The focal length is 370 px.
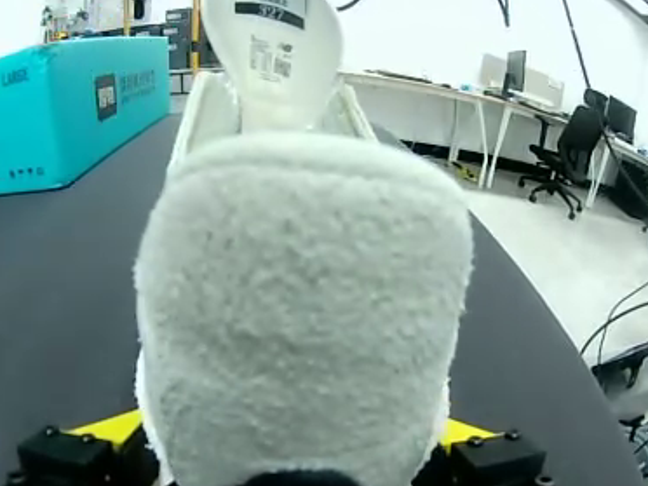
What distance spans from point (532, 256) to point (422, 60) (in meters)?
1.961

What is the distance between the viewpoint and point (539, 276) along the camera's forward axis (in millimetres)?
1745

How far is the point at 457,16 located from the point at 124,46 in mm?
3231

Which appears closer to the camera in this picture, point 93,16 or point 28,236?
point 28,236

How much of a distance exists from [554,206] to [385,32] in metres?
2.033

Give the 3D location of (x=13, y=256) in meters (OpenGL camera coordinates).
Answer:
(-0.230, -0.003, -0.202)

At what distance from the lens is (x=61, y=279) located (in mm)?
188

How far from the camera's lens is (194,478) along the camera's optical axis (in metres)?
0.055

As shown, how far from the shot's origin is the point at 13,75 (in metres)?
0.235

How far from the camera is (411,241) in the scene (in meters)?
0.051

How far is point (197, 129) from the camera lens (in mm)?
109

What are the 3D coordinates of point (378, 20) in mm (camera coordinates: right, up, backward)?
(515, 1896, -2684)

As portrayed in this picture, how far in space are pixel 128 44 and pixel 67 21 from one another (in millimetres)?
3300

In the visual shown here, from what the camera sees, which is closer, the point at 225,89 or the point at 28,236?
the point at 225,89

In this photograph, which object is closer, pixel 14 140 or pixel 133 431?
pixel 133 431

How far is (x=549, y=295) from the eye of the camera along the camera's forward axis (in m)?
1.598

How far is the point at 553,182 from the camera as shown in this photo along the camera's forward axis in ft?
8.996

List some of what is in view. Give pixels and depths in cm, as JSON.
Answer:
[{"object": "teal lid", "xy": [46, 110], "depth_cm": 26.4}]
